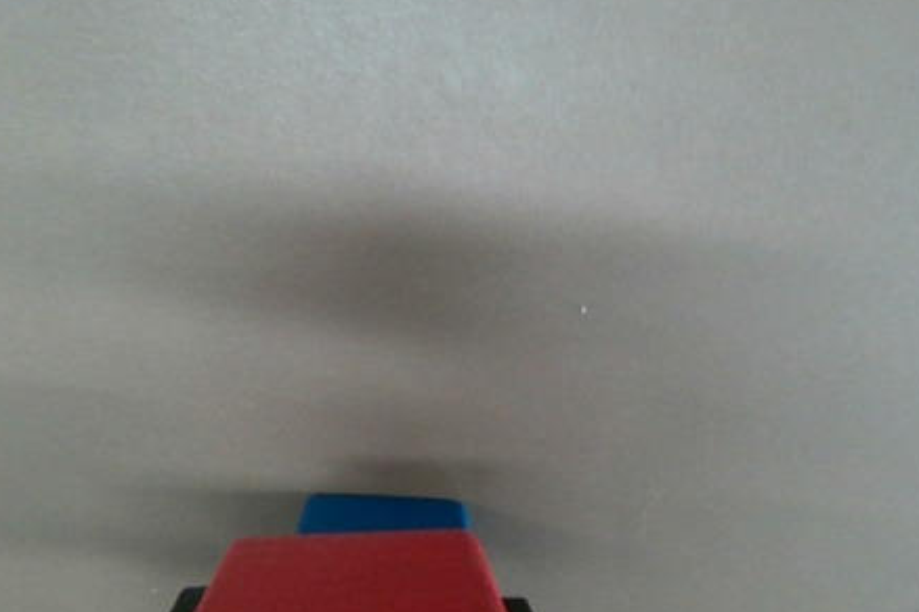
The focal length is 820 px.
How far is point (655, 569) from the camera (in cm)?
25.3
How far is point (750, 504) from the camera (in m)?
0.248
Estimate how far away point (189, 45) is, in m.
0.216
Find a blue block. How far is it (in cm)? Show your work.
Position in the image: (330, 514)
Endpoints: (303, 514), (466, 514)
Size in pixels = 466 - 303 = 163 px
Actual size ≈ 4.9 cm
Depth = focal length * actual size / size in pixels = 820 * 4.9 / 163 = 24.7 cm
